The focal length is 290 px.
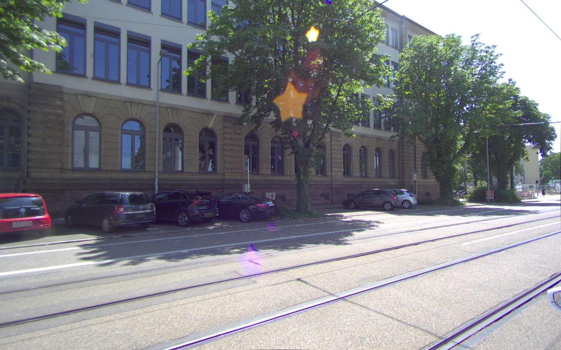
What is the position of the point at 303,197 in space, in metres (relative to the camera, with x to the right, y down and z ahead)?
(1.17, 1.11, 16.16)

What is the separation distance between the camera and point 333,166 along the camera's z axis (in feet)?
83.4

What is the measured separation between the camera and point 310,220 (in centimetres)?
1213

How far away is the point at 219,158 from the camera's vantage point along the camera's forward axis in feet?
64.1

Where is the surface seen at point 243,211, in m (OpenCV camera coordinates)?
(-1.86, 1.57, 13.78)

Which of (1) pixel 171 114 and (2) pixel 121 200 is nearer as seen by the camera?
(2) pixel 121 200

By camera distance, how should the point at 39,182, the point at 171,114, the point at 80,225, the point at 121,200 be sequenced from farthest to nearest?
the point at 171,114 → the point at 39,182 → the point at 80,225 → the point at 121,200

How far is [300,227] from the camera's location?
10.3 metres

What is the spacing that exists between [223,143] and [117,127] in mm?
6305

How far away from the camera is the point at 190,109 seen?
18467 millimetres

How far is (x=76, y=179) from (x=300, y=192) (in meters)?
11.7

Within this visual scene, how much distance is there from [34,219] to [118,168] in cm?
681

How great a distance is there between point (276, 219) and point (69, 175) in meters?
11.0

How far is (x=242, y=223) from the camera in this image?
1192cm

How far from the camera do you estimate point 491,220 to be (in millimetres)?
11699

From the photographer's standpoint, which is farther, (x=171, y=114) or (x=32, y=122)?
(x=171, y=114)

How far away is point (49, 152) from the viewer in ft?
46.8

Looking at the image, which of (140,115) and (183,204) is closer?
(183,204)

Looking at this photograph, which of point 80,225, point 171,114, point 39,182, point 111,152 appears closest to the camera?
point 80,225

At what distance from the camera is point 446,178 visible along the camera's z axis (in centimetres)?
2518

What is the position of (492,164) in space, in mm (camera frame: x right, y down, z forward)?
(23913, -1446, 32780)

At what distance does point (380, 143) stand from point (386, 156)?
162cm

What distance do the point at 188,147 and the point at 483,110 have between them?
25.4 meters
